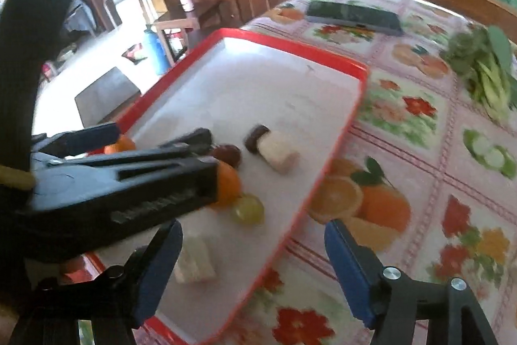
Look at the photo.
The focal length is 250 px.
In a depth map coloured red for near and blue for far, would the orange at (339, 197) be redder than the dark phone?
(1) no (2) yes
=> (2) yes
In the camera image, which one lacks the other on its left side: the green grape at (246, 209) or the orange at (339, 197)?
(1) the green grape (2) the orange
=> (1) the green grape
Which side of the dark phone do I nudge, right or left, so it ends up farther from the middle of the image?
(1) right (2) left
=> (2) left
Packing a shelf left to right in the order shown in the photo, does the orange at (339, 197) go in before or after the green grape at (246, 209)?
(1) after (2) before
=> (1) after
